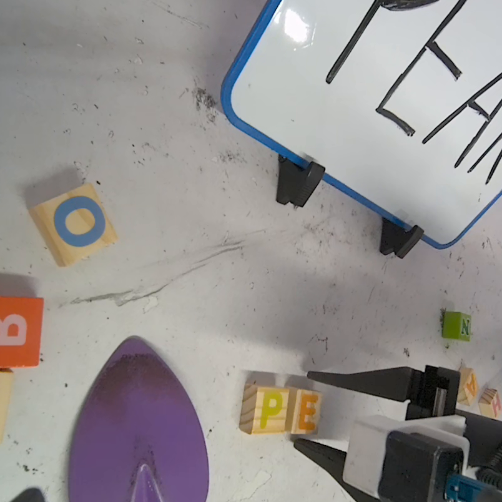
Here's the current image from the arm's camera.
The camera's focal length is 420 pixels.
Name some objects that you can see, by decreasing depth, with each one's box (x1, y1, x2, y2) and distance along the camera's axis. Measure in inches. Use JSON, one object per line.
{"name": "black stand clip", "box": [380, 218, 424, 258], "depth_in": 15.3}
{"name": "black stand clip", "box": [276, 156, 325, 207], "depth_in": 11.7}

